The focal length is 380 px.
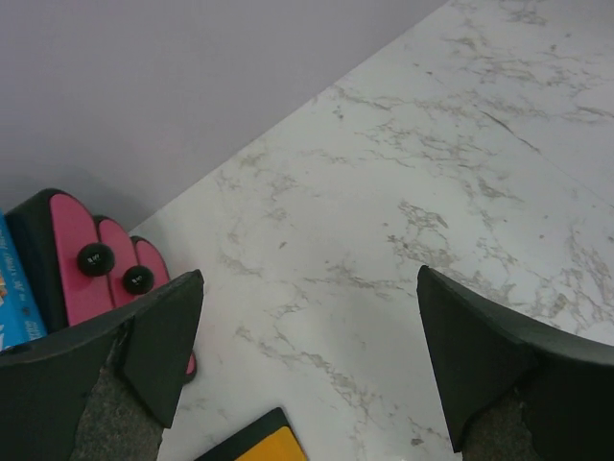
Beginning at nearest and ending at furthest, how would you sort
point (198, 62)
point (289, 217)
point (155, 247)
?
1. point (198, 62)
2. point (289, 217)
3. point (155, 247)

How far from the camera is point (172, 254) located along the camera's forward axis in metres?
0.503

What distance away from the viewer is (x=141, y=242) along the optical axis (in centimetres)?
46.5

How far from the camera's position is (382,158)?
0.471m

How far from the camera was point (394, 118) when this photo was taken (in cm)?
49.1

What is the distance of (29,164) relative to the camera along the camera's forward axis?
1.298ft

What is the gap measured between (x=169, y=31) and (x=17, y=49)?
13.0cm

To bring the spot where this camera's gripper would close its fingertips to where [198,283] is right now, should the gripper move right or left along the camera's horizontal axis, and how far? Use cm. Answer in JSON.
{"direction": "left", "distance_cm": 4.2}

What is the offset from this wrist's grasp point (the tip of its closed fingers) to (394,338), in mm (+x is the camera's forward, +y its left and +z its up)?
(230, -85, -89)

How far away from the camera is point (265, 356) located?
16.13 inches

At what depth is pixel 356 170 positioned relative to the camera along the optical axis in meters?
0.475

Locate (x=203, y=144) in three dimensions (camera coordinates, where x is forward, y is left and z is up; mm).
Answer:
(504, 146, 117)

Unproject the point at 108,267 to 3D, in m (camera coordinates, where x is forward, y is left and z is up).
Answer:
(0.334, 0.182, -0.032)

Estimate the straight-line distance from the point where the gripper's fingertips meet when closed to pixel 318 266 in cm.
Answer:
28.7

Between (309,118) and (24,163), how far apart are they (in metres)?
0.342

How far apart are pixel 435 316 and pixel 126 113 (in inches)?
16.16

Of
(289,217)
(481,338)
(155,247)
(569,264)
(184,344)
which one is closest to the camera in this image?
(481,338)

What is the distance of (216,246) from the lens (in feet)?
1.600

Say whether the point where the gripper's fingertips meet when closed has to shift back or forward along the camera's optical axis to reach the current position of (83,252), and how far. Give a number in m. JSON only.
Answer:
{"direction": "forward", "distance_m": 0.174}

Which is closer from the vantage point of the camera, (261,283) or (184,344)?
(184,344)

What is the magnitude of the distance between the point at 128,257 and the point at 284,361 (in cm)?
20.5

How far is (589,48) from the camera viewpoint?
452 millimetres

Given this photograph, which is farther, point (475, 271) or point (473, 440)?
point (475, 271)

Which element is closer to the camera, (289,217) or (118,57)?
(118,57)

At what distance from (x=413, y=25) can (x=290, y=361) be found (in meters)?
0.498

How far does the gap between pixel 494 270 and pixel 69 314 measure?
38.5 centimetres

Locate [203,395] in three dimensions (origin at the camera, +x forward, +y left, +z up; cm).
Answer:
(41.1, 12.0, -17.9)
